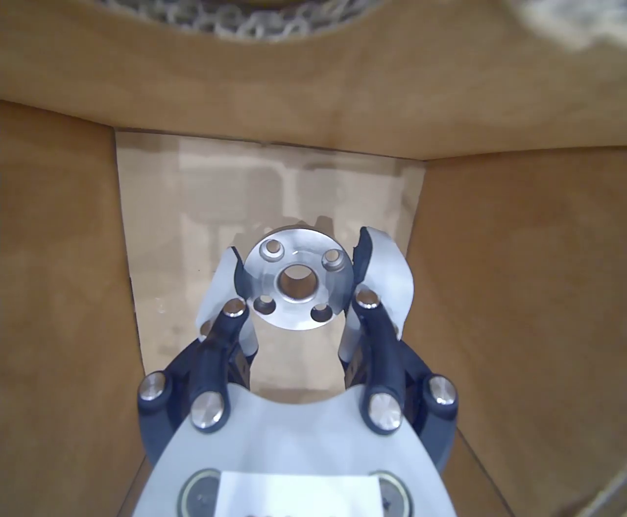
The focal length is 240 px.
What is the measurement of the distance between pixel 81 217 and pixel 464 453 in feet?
0.813

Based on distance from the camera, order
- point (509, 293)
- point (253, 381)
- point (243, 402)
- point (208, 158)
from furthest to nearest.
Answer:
point (253, 381) > point (208, 158) > point (509, 293) > point (243, 402)

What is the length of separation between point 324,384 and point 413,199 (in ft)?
0.594

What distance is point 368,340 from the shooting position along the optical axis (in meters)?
0.075

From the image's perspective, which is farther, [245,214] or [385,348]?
[245,214]

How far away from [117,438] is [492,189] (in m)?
0.304

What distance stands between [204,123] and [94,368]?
16.9cm

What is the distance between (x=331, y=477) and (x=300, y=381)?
7.18 inches

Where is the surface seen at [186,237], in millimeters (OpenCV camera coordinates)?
(-87, -10, 170)

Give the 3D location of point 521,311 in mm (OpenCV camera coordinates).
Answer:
(90, 25, 90)

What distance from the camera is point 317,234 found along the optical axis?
0.105m

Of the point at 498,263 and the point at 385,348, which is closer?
the point at 385,348

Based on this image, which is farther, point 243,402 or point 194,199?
point 194,199

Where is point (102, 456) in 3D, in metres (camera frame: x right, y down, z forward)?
(-0.146, 0.147, 0.151)

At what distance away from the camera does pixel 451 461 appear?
118mm

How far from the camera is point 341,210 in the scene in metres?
0.170

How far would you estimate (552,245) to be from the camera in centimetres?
7.9

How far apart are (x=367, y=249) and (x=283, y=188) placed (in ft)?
0.278

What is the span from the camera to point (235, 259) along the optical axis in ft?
0.352

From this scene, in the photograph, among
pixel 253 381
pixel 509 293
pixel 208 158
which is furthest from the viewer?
pixel 253 381

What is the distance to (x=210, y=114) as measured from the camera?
3.78 inches

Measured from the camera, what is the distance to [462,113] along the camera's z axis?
0.062 metres

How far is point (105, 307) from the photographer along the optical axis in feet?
0.502
